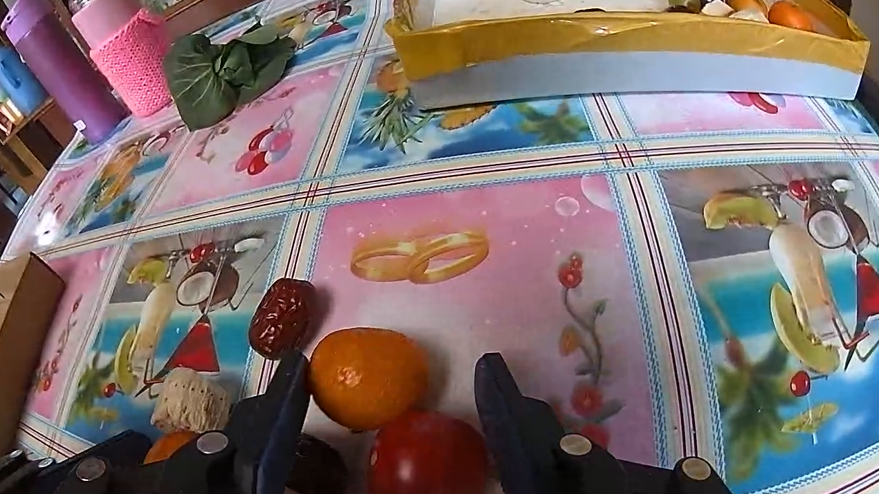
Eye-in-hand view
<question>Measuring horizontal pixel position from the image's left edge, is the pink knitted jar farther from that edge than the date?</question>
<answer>no</answer>
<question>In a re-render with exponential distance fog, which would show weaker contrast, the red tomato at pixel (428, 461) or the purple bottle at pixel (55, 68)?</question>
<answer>the purple bottle</answer>
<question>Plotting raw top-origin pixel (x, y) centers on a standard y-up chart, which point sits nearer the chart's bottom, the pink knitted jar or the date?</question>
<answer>the pink knitted jar</answer>
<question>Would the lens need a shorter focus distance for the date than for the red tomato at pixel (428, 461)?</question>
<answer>no</answer>
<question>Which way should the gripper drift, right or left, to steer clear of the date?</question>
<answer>right</answer>
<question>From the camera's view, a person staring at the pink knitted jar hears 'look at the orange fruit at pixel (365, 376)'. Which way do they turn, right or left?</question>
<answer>right</answer>
